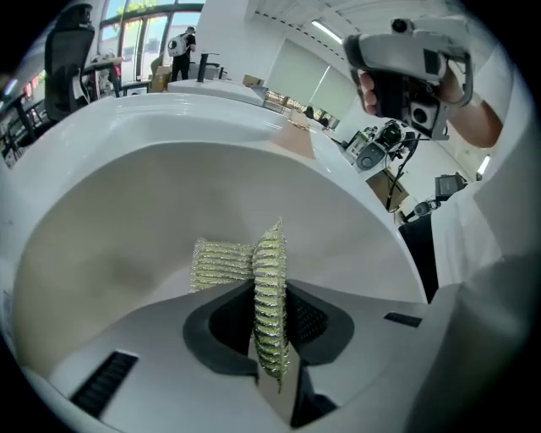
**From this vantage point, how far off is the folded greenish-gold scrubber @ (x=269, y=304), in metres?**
0.08 metres

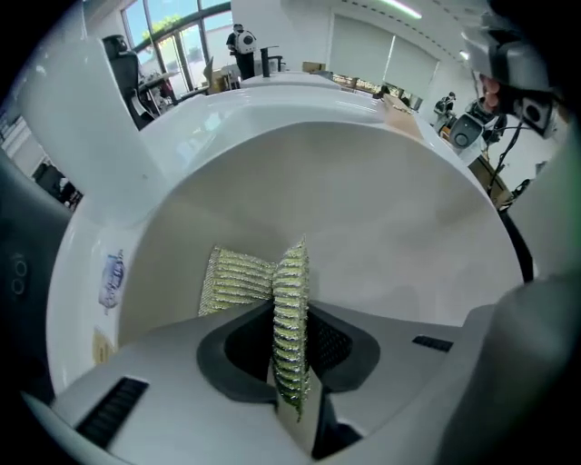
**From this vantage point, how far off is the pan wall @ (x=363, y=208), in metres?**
0.13 metres

